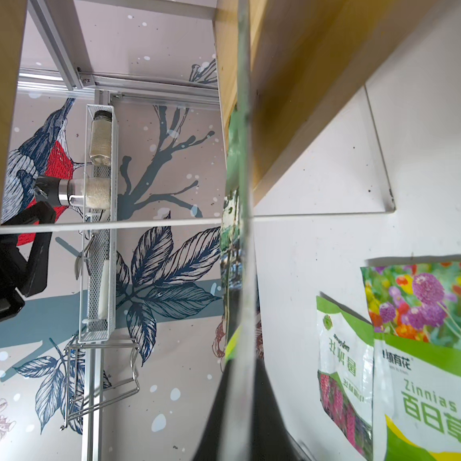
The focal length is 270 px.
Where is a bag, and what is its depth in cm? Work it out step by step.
Pixel: (345, 331)
Opposite edges: (344, 307), (348, 440)
Apparent size = √((348 - 344)² + (440 - 307)²) = 133 px
True size ≈ 15.5 cm
Distance = focal length × true size / apparent size = 270 × 15.5 / 133 = 31.5 cm
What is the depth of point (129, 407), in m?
0.597
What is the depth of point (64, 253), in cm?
61.1
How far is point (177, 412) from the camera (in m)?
0.620
